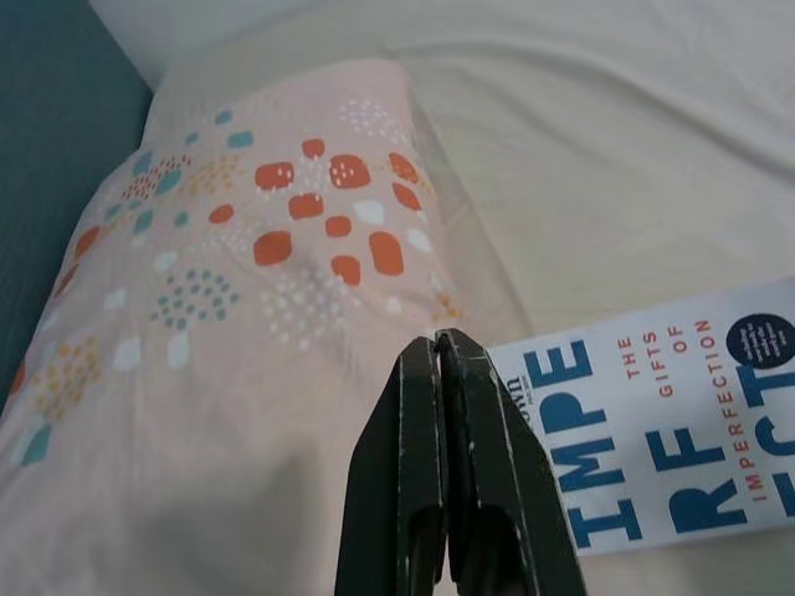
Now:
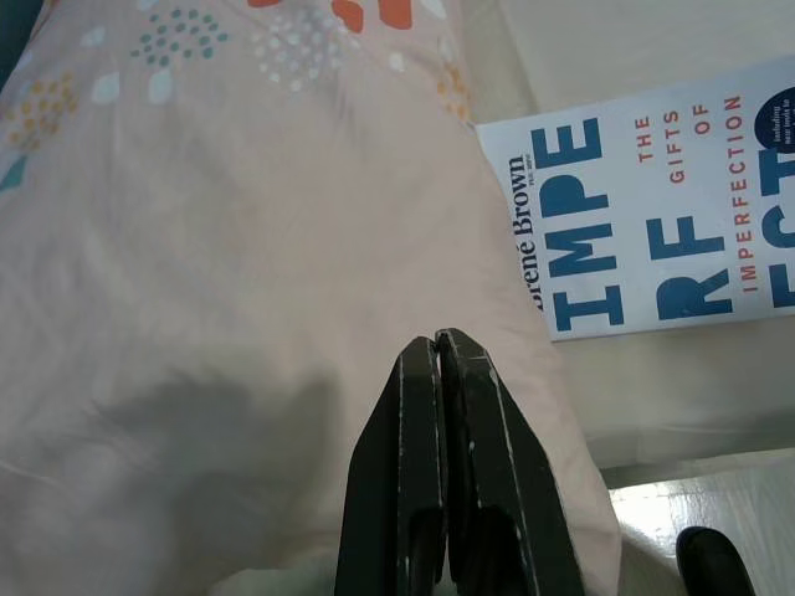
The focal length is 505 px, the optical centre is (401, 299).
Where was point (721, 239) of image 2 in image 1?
[719, 449]
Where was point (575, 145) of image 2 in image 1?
[566, 365]
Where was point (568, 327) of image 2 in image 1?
[587, 543]
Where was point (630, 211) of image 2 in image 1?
[628, 425]
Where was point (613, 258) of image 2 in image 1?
[619, 472]
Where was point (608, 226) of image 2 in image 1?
[609, 440]
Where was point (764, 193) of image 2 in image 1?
[750, 404]
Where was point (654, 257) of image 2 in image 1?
[659, 469]
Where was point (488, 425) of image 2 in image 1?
on the gripper
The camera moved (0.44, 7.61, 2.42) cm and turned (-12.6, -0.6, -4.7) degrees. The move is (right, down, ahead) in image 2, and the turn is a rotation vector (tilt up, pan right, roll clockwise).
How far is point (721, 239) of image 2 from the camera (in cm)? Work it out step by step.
Same point in image 1: (719, 449)
Lens distortion: small
With the camera's turn undone = (719, 449) rotated by (12.6, 0.6, 4.7) degrees = (704, 359)
Disparity in y = 359 - 239 = 120 px
Pixels from centre = 359 - 299 = 60 px
Depth = (focal length * move down - pixels from centre * move ahead) / disparity = (505 * 7.61 - 60 * 2.42) / 120 = (3843.05 - 145.2) / 120 = 3697.85 / 120 = 30.8 cm
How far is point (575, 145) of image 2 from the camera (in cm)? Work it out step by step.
Same point in image 1: (566, 365)
Lens distortion: small
With the camera's turn undone = (566, 365) rotated by (12.6, 0.6, 4.7) degrees = (569, 267)
Disparity in y = 267 - 145 = 122 px
Pixels from centre = 267 - 299 = -32 px
Depth = (focal length * move down - pixels from centre * move ahead) / disparity = (505 * 7.61 - (-32) * 2.42) / 122 = (3843.05 - (-77.44)) / 122 = 3920.49 / 122 = 32.1 cm
